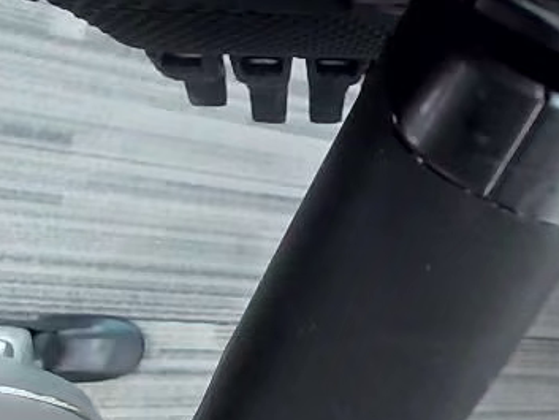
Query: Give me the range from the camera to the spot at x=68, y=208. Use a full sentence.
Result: The range from the camera to the spot at x=68, y=208 is 0.574 m.
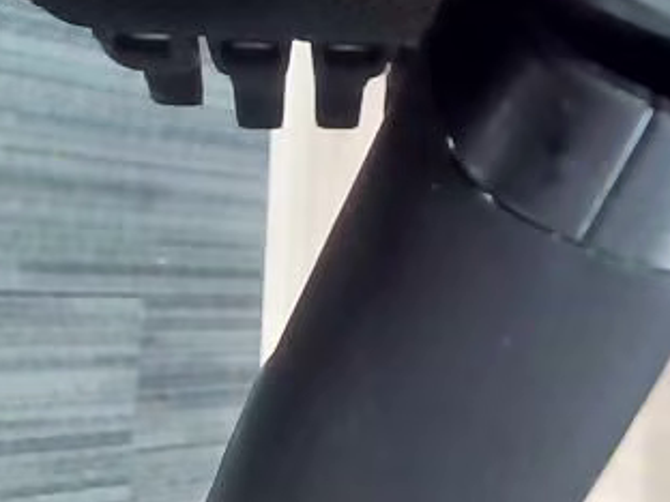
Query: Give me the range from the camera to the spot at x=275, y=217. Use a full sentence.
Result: The range from the camera to the spot at x=275, y=217 is 0.649 m.
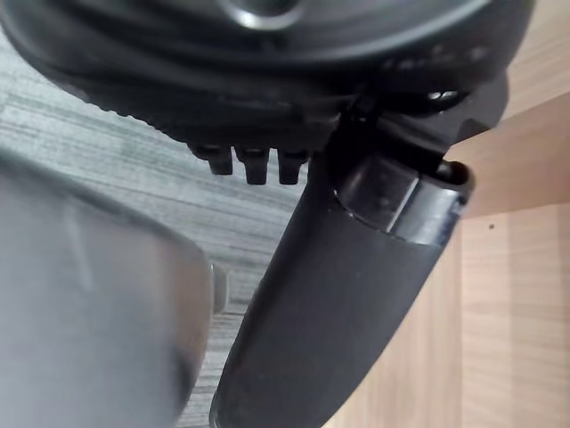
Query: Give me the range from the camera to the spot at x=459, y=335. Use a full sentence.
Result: The range from the camera to the spot at x=459, y=335 is 0.654 m.
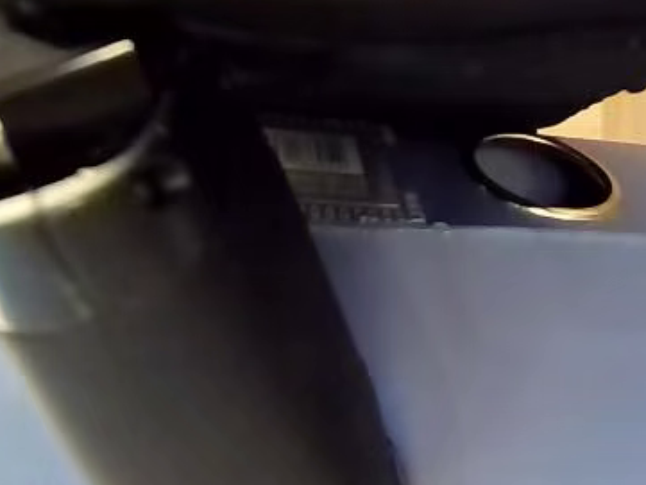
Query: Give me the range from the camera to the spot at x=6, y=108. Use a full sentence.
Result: The range from the camera to the spot at x=6, y=108 is 0.053 m.
